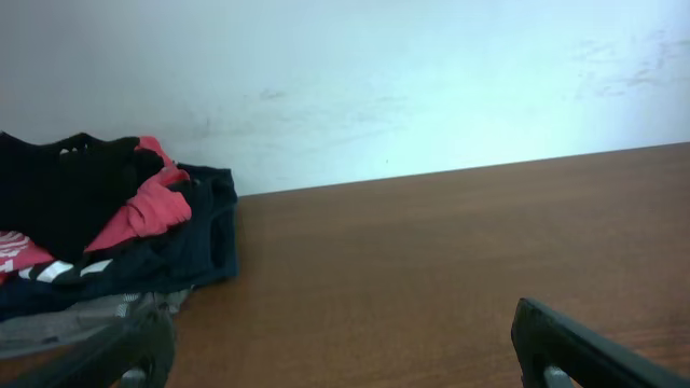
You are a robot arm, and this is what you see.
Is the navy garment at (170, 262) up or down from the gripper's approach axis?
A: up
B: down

B

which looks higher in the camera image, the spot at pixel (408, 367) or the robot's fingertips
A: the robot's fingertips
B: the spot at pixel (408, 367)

A

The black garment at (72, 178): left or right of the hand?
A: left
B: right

A

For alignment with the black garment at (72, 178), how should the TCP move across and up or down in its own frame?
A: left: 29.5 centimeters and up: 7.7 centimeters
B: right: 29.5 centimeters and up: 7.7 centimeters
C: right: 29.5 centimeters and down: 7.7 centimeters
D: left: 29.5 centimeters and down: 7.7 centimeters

D

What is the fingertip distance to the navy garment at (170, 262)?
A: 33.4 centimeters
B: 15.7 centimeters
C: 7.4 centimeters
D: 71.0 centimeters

A

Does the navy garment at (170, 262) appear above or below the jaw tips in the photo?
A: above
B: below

A

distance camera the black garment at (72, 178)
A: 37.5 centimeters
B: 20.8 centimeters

A

